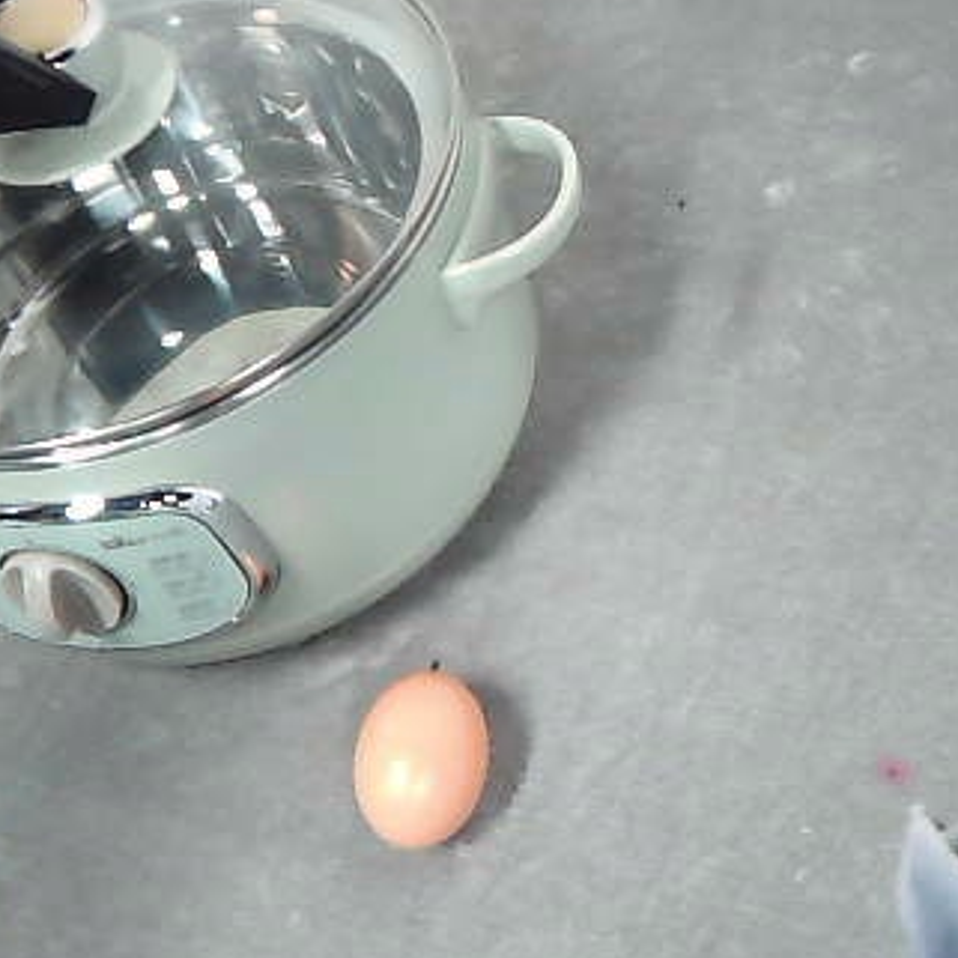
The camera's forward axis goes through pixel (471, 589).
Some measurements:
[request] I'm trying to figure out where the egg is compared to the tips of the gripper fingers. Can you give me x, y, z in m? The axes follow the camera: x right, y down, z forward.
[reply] (-0.015, 0.026, 0.279)
